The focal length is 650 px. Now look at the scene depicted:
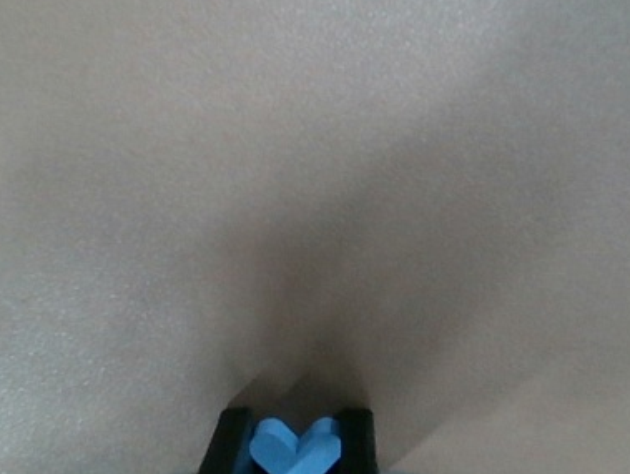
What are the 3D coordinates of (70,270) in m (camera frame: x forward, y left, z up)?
(0.153, 0.057, -0.008)

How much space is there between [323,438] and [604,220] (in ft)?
0.270

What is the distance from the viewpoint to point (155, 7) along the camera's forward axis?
13.9cm

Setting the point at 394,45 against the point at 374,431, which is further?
the point at 374,431

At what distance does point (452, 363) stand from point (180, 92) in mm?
89

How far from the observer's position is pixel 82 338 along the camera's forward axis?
15.7 centimetres

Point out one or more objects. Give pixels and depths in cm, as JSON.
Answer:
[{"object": "small blue X-shaped letter", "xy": [296, 471], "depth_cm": 15.2}]

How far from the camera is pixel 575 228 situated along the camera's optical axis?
0.479 ft

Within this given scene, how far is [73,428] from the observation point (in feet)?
0.532

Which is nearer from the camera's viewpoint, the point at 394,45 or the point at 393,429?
the point at 394,45

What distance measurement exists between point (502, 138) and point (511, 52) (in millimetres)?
19

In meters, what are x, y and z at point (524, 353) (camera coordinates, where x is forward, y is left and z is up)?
(0.153, -0.050, -0.028)

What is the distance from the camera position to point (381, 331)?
0.153 metres

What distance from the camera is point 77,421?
0.162 metres

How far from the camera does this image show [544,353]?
6.02 inches

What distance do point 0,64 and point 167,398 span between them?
86 mm

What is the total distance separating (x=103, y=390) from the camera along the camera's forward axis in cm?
15.9
